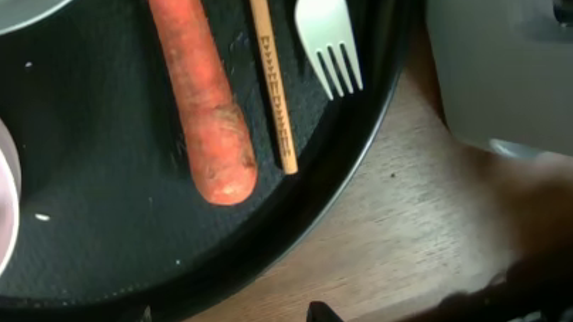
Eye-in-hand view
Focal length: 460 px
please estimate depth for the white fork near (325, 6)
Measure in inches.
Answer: Roughly 8.6 in from the viewpoint.
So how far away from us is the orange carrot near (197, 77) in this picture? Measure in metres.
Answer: I'd say 0.200 m.
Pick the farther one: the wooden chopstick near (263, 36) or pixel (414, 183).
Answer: Pixel (414, 183) is further.
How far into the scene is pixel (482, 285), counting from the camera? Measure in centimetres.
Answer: 31.8 cm.
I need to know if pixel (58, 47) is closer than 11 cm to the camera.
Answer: No.
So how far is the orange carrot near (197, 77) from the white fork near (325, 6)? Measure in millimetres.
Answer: Around 70 mm, point to point.
